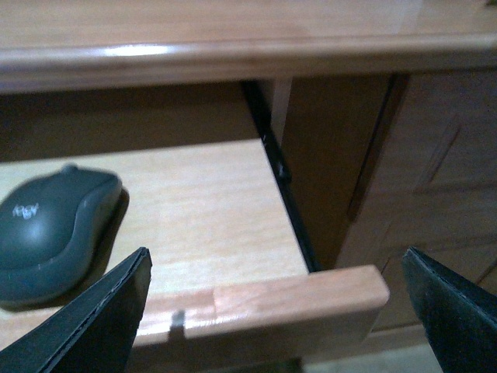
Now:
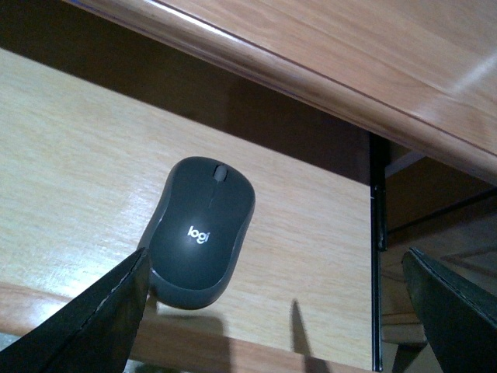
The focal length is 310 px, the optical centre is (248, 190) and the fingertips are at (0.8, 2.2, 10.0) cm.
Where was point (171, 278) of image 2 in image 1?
out of view
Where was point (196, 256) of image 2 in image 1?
[21, 230]
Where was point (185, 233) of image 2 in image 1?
[11, 216]
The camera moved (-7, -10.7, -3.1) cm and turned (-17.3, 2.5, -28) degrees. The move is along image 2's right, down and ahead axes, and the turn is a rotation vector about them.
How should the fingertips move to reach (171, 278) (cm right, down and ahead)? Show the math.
Same point in image 1: out of view, so can't triangulate
Depth ≈ 15.6 cm
Right of the camera = (x - centre x) * depth / focal length = (171 - 248) * 15.6 / 310 = -3.9 cm
Down from the camera = (y - centre y) * depth / focal length = (278 - 190) * 15.6 / 310 = 4.4 cm
From the fingertips = (right, down, depth) - fingertips = (-3.9, 4.4, 15.6) - (0.8, 2.2, 10.0) = (-4.7, 2.2, 5.6) cm
Would the fingertips close on that exact spot? no
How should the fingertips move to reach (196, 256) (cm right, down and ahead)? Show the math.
Same point in image 1: (21, 230)
Lens distortion: small
With the camera's turn undone = (21, 230) rotated by (17.3, -2.5, 28) degrees = (17, 12)
Disparity in y = 12 - 256 = -244 px
Pixels from centre = 12 - 190 = -178 px
Depth = (focal length * move down - pixels from centre * move ahead) / disparity = (310 * (-10.7) - (-178) * (-3.1)) / (-244) = (-3317 - 551.8) / (-244) = -3868.8 / (-244) = 15.9 cm
Right of the camera = (x - centre x) * depth / focal length = (196 - 248) * 15.9 / 310 = -2.7 cm
Down from the camera = (y - centre y) * depth / focal length = (256 - 190) * 15.9 / 310 = 3.4 cm
From the fingertips = (right, down, depth) - fingertips = (-2.7, 3.4, 15.9) - (0.8, 2.2, 10.0) = (-3.5, 1.2, 5.9) cm
Would the fingertips close on that exact spot? no
